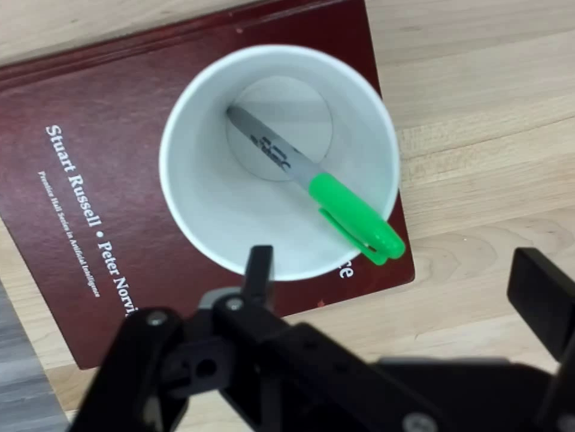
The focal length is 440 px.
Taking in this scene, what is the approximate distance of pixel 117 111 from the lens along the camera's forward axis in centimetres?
25.8

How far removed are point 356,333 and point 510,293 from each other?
21.2 cm

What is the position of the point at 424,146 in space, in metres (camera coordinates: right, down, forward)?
(0.098, -0.049, 0.308)

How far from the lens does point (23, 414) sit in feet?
4.697

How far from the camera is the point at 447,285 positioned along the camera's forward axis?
34.5 centimetres

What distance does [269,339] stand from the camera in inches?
3.74

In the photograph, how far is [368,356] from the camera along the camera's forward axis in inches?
14.35

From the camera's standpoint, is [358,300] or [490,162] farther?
[358,300]

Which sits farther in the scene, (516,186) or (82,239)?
(516,186)

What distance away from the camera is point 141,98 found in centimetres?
25.5

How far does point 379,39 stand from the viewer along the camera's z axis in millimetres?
284

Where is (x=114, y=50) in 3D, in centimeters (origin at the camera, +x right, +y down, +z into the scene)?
(-9.4, -9.1, 24.7)

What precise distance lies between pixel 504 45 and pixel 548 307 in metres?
0.222

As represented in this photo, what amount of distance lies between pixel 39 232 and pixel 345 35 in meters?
0.220

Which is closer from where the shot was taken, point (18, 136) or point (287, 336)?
point (287, 336)

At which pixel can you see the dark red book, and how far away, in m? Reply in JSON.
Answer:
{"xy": [33, 180], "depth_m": 0.270}

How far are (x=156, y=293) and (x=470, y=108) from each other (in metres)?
0.249

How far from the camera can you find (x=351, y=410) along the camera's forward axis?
0.072 meters
